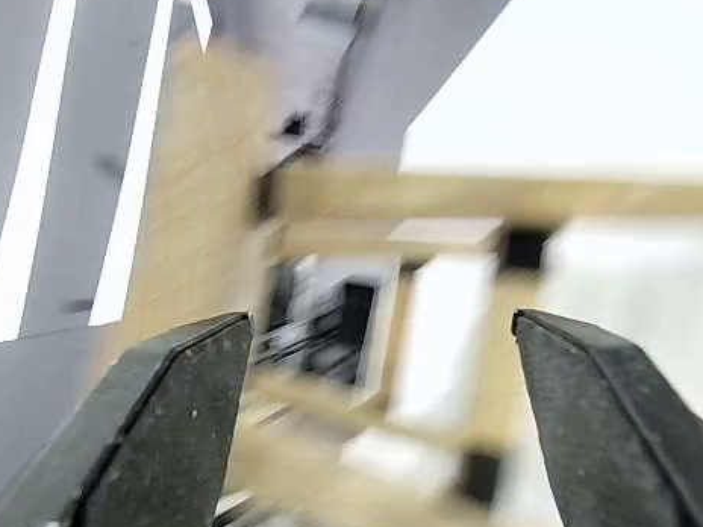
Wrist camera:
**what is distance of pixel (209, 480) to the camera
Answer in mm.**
Looks like 81 mm.

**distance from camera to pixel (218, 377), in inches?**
Around 3.4 in.

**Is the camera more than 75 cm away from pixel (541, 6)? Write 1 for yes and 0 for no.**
0

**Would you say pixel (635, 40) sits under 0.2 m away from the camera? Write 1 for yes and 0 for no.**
0

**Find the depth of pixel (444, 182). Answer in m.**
The depth is 0.151 m.

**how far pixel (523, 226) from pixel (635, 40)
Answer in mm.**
That's roughly 249 mm.

